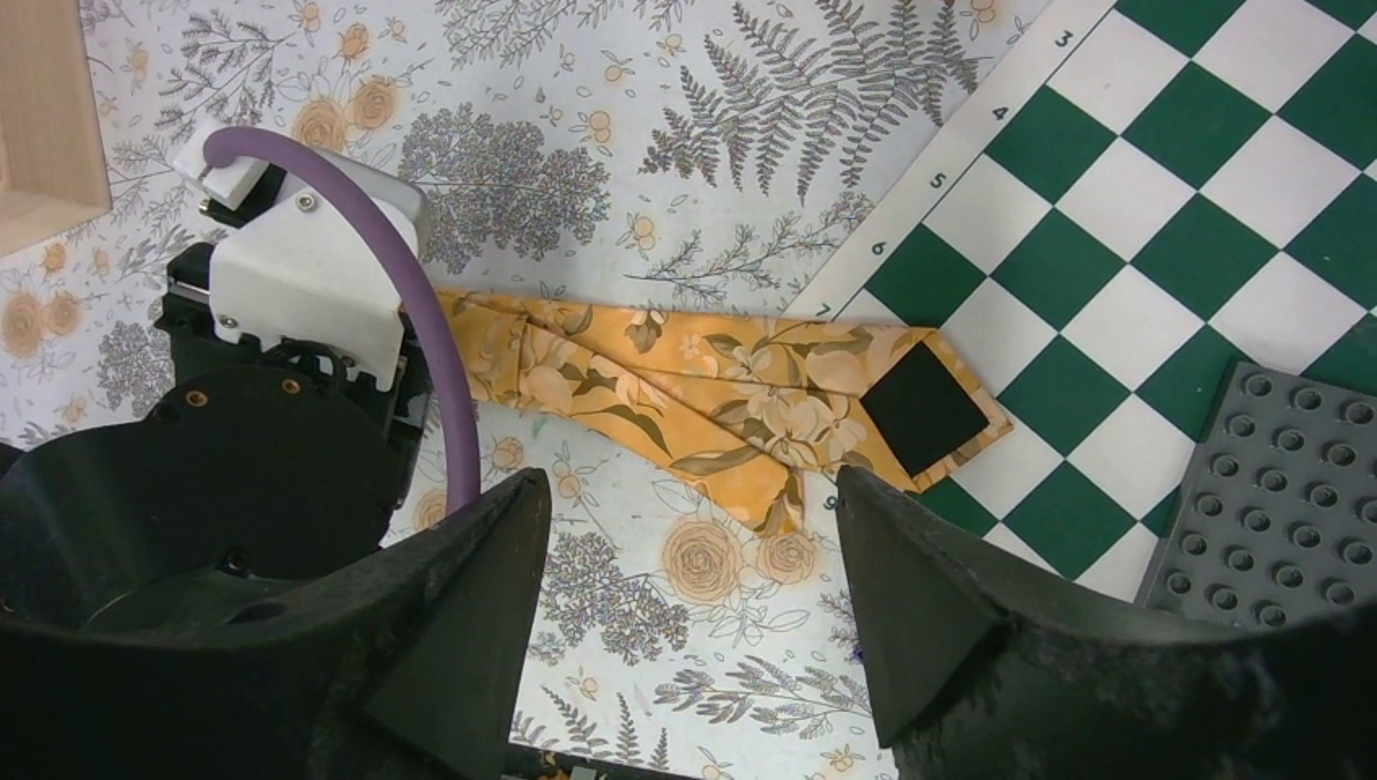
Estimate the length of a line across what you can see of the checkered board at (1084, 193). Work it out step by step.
Actual span ≈ 16.4 cm
Endpoints: (973, 97), (1290, 371)
Span in pixels = √((1290 - 973)² + (371 - 97)²) = 419 px
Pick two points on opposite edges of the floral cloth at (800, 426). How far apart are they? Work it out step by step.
Actual span ≈ 23.5 cm
Endpoints: (502, 403), (989, 442)
Span in pixels = √((989 - 502)² + (442 - 403)²) = 489 px
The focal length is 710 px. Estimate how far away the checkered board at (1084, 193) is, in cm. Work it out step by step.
Depth = focal length · actual span / span in pixels = 710 · 16.4 / 419 = 27.8 cm
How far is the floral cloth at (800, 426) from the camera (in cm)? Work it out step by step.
Depth = focal length · actual span / span in pixels = 710 · 23.5 / 489 = 34.1 cm
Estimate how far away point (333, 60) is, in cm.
40.1
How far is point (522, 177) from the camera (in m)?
0.37
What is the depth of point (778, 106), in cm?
32.5
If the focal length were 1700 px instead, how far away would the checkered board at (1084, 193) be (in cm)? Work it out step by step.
Depth = focal length · actual span / span in pixels = 1700 · 16.4 / 419 = 66.5 cm
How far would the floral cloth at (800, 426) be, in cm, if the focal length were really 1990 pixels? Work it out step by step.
Depth = focal length · actual span / span in pixels = 1990 · 23.5 / 489 = 95.6 cm
